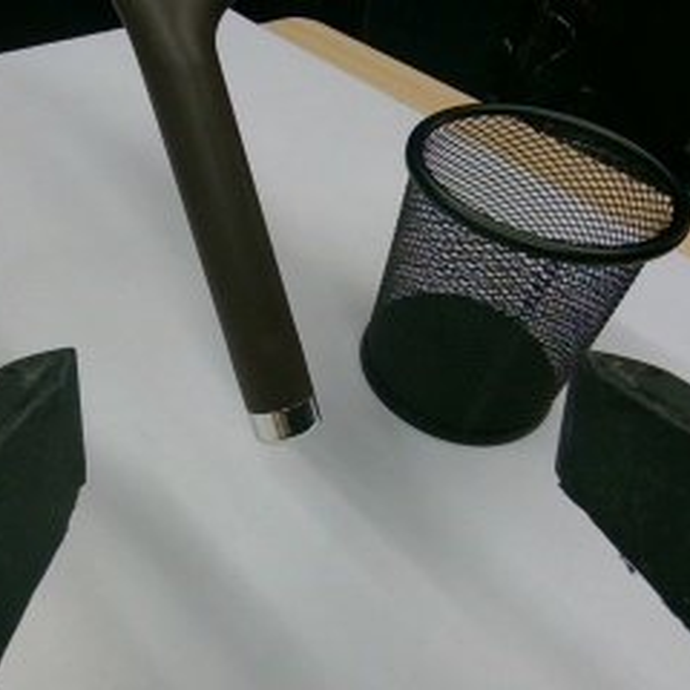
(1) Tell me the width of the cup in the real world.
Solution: 8.1 cm.
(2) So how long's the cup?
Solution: 12.6 cm.
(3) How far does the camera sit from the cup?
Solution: 23.7 cm.
